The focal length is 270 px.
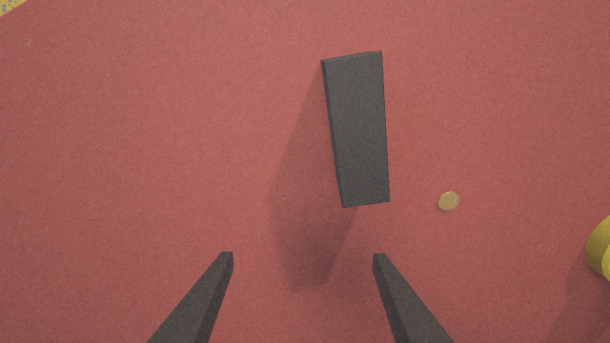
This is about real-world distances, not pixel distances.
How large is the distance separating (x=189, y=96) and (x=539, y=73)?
274mm

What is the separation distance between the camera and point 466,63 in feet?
0.682

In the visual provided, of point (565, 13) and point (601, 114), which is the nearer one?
point (565, 13)

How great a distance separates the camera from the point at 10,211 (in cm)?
26.9

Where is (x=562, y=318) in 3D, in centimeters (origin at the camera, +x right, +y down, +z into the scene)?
(28.9, 16.5, 30.8)

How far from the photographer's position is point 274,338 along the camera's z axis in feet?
1.088

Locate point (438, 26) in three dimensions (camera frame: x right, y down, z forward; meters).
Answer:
(0.097, -0.105, 0.199)

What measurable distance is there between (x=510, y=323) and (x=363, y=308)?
0.555 ft

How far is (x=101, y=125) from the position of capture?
23.3 cm

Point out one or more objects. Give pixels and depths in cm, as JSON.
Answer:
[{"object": "block", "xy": [357, 127], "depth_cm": 17.5}, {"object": "coin", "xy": [448, 200], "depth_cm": 25.1}]

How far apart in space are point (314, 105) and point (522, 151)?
0.597 feet

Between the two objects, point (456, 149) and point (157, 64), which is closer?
point (157, 64)

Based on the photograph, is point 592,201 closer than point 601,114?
No

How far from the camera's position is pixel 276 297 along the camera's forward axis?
305 millimetres

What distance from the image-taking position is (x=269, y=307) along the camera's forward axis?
12.26 inches

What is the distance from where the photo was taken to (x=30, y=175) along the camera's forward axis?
9.97 inches

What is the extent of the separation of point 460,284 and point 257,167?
0.809ft

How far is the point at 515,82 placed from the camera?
212 millimetres
